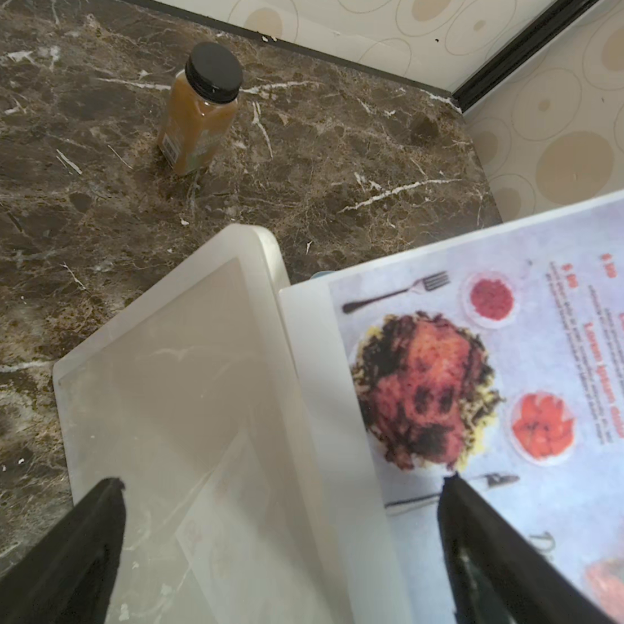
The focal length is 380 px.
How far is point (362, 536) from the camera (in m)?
0.107
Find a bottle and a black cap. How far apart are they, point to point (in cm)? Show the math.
Bottle: pixel (203, 104), depth ≈ 29.3 cm
Black cap: pixel (214, 70), depth ≈ 28.4 cm
Offset across the image ≈ 2.2 cm
Depth offset = 29.3 - 28.4 = 0.9 cm
Straight-line distance = √(offset across the image² + depth offset²) = √(2.2² + 0.9²) = 2.4 cm
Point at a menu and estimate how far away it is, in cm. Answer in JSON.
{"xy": [586, 357], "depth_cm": 10.3}
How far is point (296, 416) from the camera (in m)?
0.117
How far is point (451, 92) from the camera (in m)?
0.726
